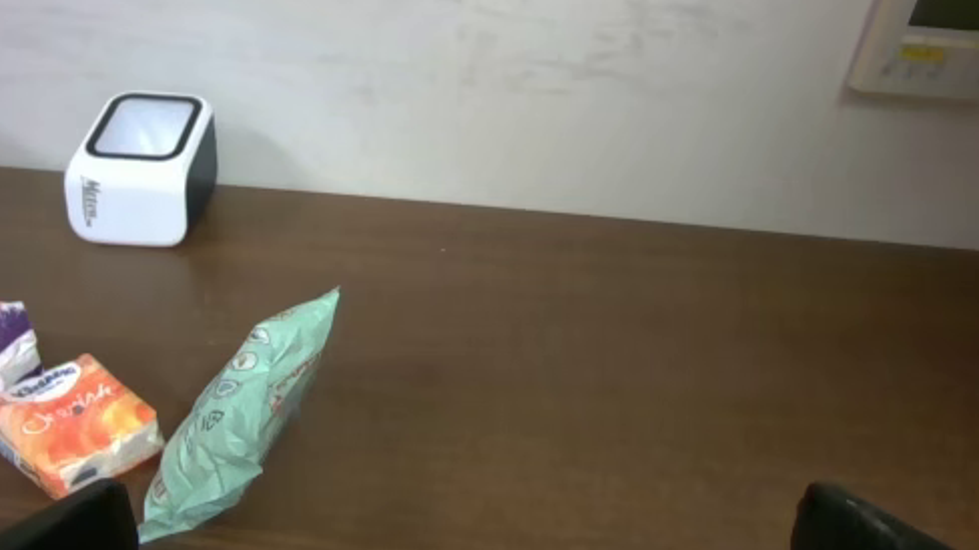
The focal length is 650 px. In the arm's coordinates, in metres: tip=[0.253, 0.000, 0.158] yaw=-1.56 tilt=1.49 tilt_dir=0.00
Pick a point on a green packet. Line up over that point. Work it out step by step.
Green packet: at (217, 444)
Spot straight below the gripper: below the image
Offset right in the image: about -0.090 m
Offset up in the image: about 0.131 m
Image right, in the arm's axes = (cos(yaw), sin(yaw)) = (cos(-1.56), sin(-1.56)) = (0.011, -1.000)
Image up, in the arm's axes = (-sin(yaw), cos(yaw)) = (1.000, 0.011)
Move = offset right * image right + offset up * image up = -0.090 * (0.011, -1.000) + 0.131 * (1.000, 0.011) = (0.130, 0.091) m
Goal = tip + move = (0.253, 0.000) + (0.130, 0.091) = (0.383, 0.091) m
Distance to move = sqrt(0.130^2 + 0.091^2) = 0.159 m
Lined up already (within 0.02 m)? 0.159 >= 0.02, so no
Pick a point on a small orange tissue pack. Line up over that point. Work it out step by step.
Small orange tissue pack: at (71, 424)
Spot straight below the gripper: below the image
Offset right in the image: about -0.169 m
Offset up in the image: about 0.162 m
Image right, in the arm's axes = (cos(yaw), sin(yaw)) = (cos(-1.56), sin(-1.56)) = (0.011, -1.000)
Image up, in the arm's axes = (-sin(yaw), cos(yaw)) = (1.000, 0.011)
Move = offset right * image right + offset up * image up = -0.169 * (0.011, -1.000) + 0.162 * (1.000, 0.011) = (0.160, 0.171) m
Goal = tip + move = (0.253, 0.000) + (0.160, 0.171) = (0.413, 0.171) m
Distance to move = sqrt(0.160^2 + 0.171^2) = 0.234 m
Lined up already (within 0.02 m)? 0.234 >= 0.02, so no
